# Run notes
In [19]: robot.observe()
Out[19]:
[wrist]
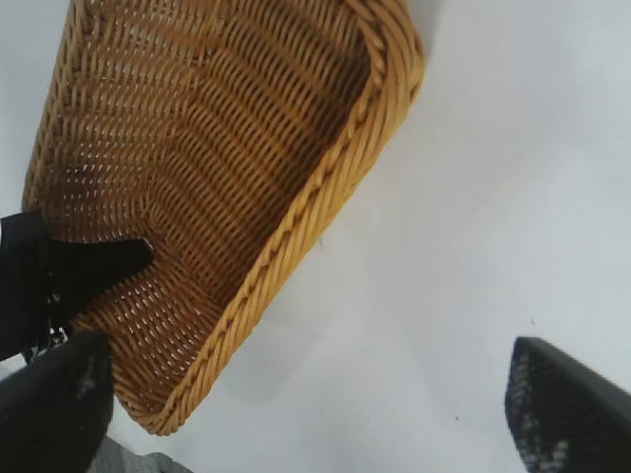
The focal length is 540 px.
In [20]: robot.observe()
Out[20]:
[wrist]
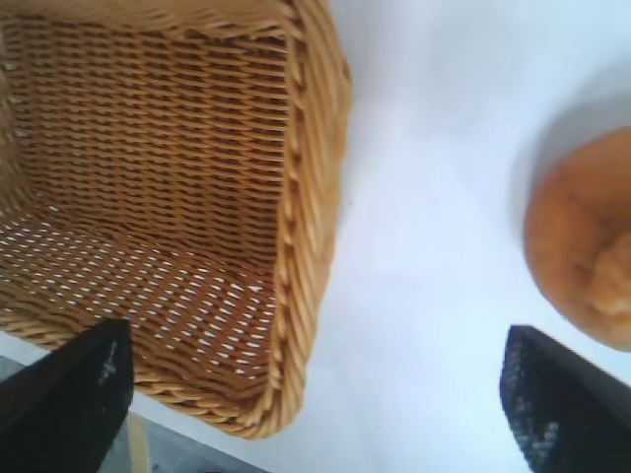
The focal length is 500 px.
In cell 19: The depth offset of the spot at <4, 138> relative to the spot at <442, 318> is two hundred forty-one millimetres.
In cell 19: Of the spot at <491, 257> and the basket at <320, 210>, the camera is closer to the basket at <320, 210>.
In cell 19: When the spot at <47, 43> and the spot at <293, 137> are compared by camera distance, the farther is the spot at <47, 43>.
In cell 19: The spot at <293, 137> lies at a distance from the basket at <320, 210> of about ninety-six millimetres.
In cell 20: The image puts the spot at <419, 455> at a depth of two hundred ninety-four millimetres.
